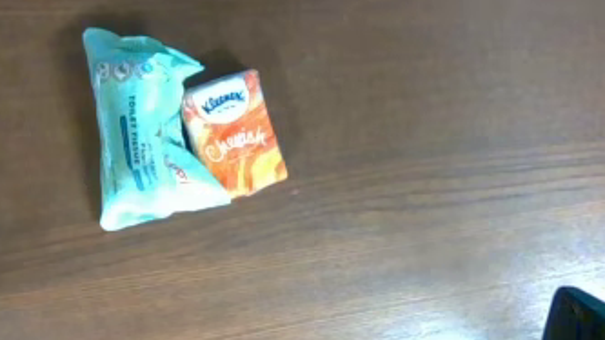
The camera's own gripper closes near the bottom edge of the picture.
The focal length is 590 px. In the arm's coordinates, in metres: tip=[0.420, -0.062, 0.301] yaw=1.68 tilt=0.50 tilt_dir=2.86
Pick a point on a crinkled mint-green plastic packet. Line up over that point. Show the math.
Crinkled mint-green plastic packet: pixel (157, 180)
Going straight down, the gripper lands at: (168, 173)
Offset right in the picture: about -0.007 m
Offset up in the picture: about -0.004 m
Picture right, in the arm's axes = (cos(yaw), sin(yaw)) = (cos(1.68), sin(1.68)) = (-0.109, 0.994)
Picture up, in the arm's axes = (-sin(yaw), cos(yaw)) = (-0.994, -0.109)
Move = offset right * picture right + offset up * picture up = -0.007 * (-0.109, 0.994) + (-0.004) * (-0.994, -0.109) = (0.005, -0.007) m
New position = tip + move = (0.420, -0.062) + (0.005, -0.007) = (0.425, -0.069) m
Distance to move = sqrt(0.005^2 + (-0.007)^2) = 0.009 m
Lined up to begin with (within 0.02 m)? 0.009 < 0.02, so yes
